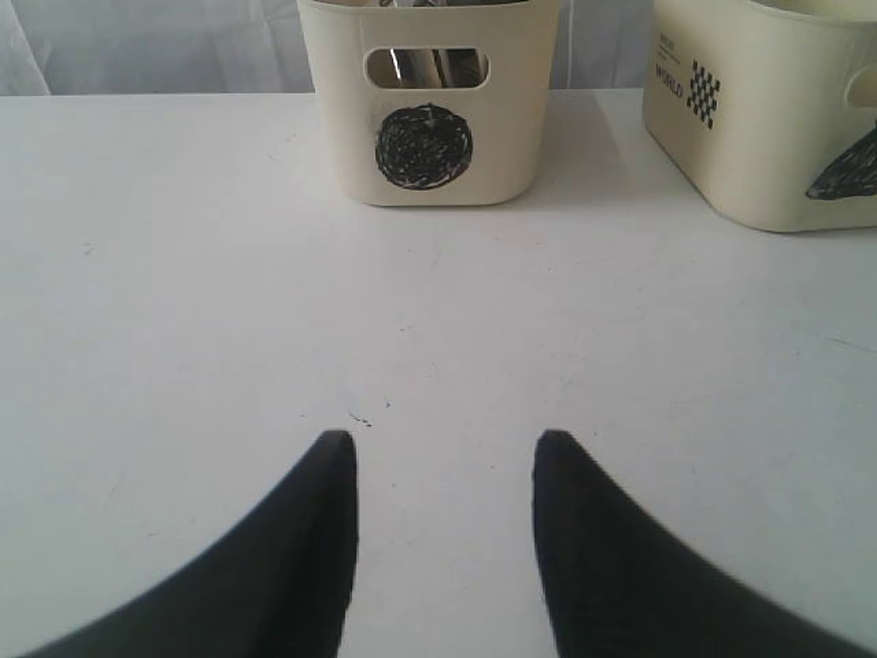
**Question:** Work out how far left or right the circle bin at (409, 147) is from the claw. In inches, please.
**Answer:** left by 0.8 inches

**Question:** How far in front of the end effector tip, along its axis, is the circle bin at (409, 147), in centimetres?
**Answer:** 36.7 centimetres

